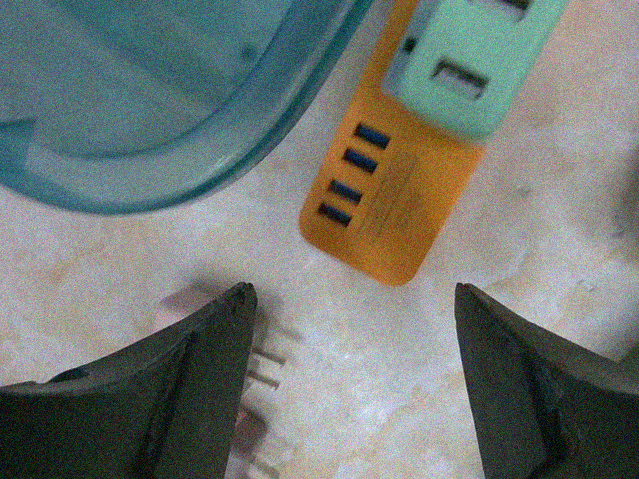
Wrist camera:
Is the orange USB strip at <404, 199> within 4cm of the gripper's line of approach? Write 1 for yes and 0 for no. 1
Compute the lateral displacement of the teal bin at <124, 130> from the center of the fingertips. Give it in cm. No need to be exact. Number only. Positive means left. 11
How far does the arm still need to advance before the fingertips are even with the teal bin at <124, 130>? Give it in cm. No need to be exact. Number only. 9
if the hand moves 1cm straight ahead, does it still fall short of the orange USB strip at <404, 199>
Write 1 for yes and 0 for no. 1
